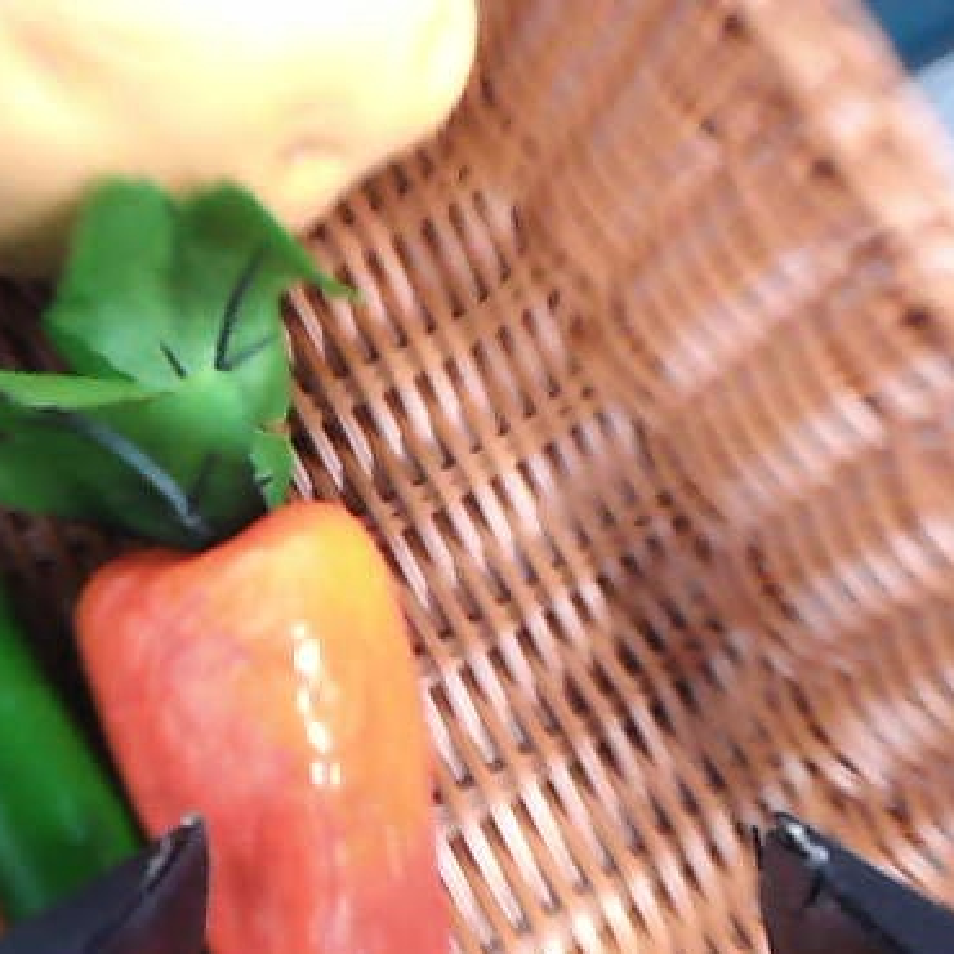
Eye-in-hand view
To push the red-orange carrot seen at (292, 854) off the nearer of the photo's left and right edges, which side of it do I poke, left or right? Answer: right
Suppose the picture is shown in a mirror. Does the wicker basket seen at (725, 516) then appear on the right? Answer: no
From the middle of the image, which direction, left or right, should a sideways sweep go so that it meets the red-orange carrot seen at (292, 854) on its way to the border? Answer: left
